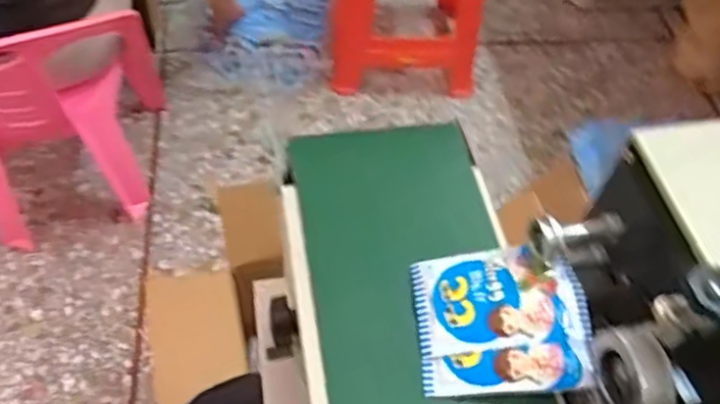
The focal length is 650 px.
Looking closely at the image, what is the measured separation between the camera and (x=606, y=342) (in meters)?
0.356

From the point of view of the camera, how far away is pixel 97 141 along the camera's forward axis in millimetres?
1336

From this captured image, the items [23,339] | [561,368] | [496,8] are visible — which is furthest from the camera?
[496,8]

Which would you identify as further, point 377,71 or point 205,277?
point 377,71

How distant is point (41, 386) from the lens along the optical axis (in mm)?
1246

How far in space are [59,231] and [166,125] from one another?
39.3 centimetres

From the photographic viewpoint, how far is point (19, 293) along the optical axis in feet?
4.439

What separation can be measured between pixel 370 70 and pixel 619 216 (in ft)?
4.344

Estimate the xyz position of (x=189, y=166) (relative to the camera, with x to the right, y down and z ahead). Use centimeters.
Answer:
(-42.5, -8.9, 162.3)

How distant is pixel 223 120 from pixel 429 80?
55.0 centimetres

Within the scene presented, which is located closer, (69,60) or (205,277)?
(69,60)

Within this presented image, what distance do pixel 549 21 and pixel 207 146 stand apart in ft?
3.841

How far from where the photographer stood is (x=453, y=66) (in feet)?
5.589

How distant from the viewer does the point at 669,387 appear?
333mm

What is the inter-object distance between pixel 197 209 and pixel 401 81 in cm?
61.2

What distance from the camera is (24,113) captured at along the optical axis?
1.081m

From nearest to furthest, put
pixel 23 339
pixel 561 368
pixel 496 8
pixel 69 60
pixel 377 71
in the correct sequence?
pixel 561 368, pixel 69 60, pixel 23 339, pixel 377 71, pixel 496 8

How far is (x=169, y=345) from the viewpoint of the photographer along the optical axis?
1.325 meters

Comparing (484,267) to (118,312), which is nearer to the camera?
(484,267)

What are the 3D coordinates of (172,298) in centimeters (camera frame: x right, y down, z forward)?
(-39.0, 20.1, 135.0)

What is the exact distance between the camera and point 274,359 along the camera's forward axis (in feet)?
1.798

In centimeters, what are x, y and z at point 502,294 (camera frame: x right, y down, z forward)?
(9.1, 5.9, 41.5)

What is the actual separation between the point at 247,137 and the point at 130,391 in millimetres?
703
